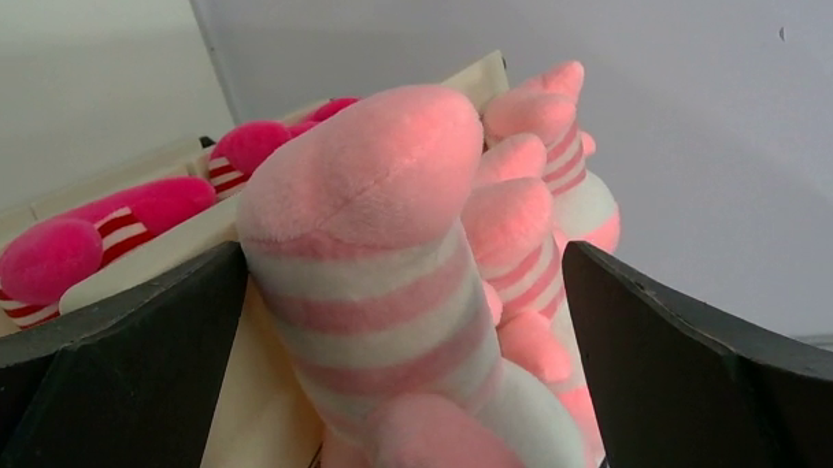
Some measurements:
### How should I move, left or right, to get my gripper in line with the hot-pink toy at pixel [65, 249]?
My answer: left.

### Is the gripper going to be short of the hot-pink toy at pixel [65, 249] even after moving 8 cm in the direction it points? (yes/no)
no

